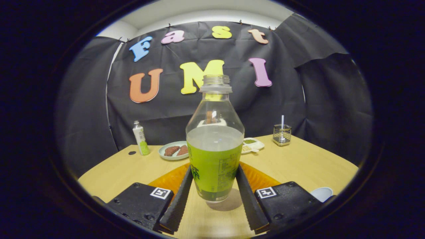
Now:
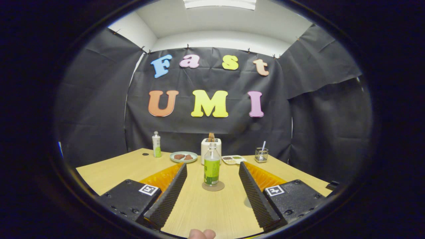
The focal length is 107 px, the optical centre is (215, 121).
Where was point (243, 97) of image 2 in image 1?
[244, 64]
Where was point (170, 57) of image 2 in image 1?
[150, 38]
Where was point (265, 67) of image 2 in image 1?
[262, 36]
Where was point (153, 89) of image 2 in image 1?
[134, 73]
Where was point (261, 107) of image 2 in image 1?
[267, 75]
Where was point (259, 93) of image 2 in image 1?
[263, 60]
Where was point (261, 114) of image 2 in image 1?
[269, 83]
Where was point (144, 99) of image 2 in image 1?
[125, 87]
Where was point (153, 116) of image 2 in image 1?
[136, 103]
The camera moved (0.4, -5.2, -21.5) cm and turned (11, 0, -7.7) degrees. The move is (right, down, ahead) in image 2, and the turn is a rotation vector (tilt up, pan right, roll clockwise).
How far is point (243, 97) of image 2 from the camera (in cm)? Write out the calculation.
In image 1: (244, 64)
Lens distortion: too large to triangulate
Depth by eye: about 97.1 cm
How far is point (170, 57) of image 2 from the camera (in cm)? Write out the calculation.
In image 1: (150, 38)
Lens distortion: too large to triangulate
Depth by eye: about 92.5 cm
